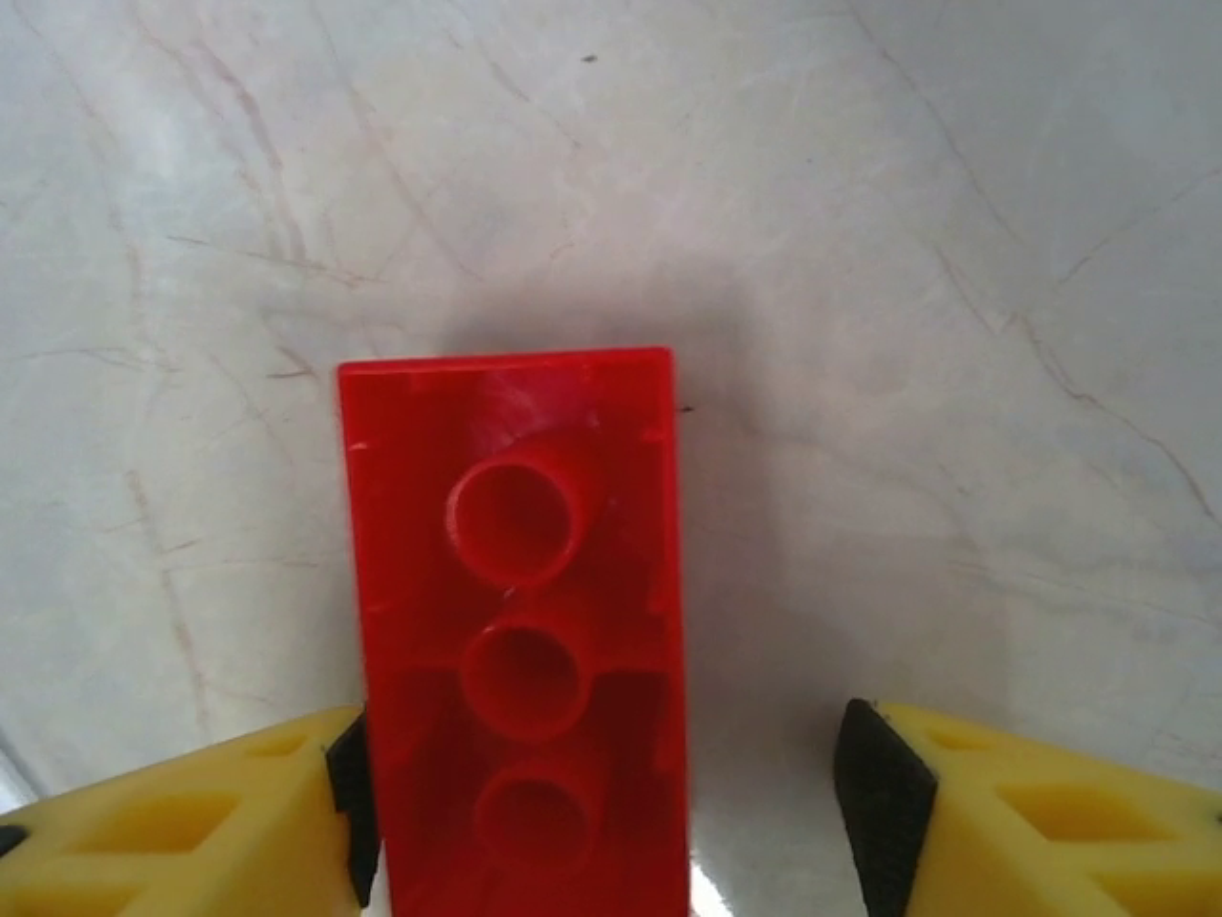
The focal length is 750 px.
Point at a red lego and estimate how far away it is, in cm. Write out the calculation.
Location: (516, 501)
Edge pixels: (364, 646), (681, 631)
Span in the image = √((681 − 364)² + (646 − 631)²) = 317 px
Real span ≈ 3.1 cm
Distance = focal length × real span / span in the image = 750 × 3.1 / 317 = 7.3 cm
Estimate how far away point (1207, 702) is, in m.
0.086
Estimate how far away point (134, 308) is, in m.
0.095
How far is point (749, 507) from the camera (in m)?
0.089
